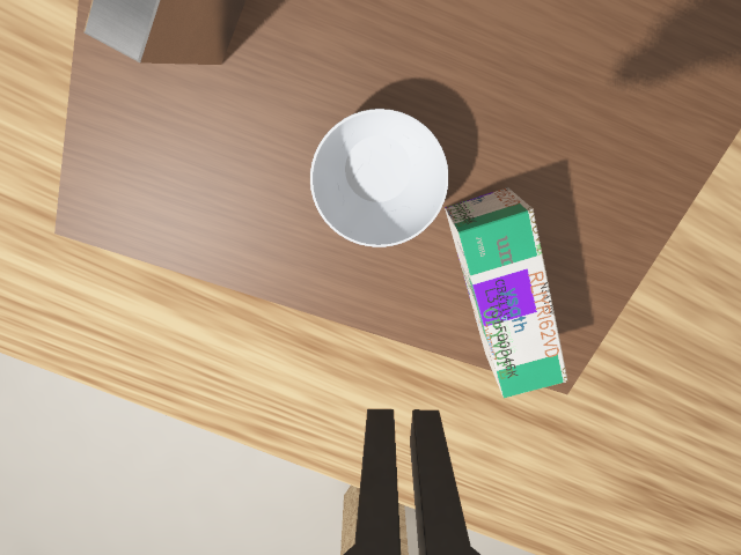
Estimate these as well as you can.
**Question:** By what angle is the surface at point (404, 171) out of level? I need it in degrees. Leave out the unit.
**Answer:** 1

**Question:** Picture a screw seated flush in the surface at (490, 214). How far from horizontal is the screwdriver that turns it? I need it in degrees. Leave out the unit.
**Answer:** 0

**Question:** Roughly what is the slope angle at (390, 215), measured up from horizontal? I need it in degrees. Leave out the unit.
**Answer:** 51

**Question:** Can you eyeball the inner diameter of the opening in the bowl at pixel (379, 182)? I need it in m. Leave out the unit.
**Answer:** 0.08

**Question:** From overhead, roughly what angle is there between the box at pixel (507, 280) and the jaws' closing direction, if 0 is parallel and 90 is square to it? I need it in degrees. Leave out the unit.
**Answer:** 70

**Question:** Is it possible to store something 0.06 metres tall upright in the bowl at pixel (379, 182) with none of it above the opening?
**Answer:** nope

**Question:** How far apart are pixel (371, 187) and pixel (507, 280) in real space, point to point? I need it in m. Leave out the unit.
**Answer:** 0.11

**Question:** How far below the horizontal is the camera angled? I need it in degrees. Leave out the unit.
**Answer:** 66

